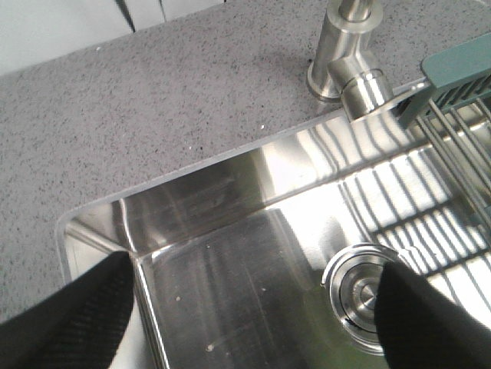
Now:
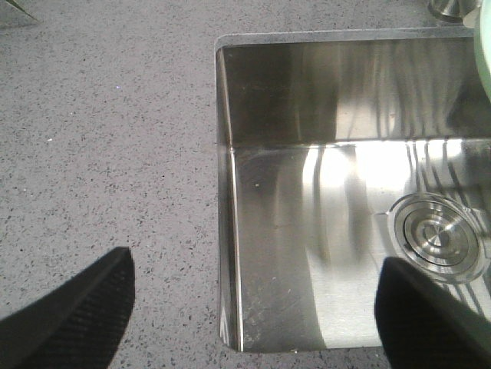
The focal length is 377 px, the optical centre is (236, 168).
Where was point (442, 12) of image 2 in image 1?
[322, 93]
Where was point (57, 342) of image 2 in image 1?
on the gripper
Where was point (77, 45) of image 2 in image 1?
out of view
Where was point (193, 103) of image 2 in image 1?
hidden
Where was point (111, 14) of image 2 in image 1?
out of view
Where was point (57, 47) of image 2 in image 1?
out of view
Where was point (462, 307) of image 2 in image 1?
on the gripper
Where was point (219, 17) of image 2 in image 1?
[52, 181]
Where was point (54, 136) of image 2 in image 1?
out of view
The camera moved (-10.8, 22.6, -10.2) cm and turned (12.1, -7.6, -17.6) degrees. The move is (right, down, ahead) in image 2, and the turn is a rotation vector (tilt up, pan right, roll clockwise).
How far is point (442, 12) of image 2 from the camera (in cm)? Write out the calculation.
In image 1: (322, 93)
Lens distortion: small
Without the rotation = (322, 93) rotated by (-12.1, 7.6, 17.6) degrees = (382, 209)
Shift in y = 209 − 12 = 197 px
Pixels from centre = 209 − 168 = 41 px
Depth = (focal length × move down − pixels from centre × move ahead) ÷ shift = (377 × 22.6 − 41 × (-10.2)) ÷ 197 = (8520.2 − (-418.2)) ÷ 197 = 8938.4 ÷ 197 = 45.4 cm
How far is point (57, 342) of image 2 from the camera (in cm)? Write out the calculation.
In image 1: it moves with the camera, so can't triangulate
Estimated depth ≈ 7.3 cm
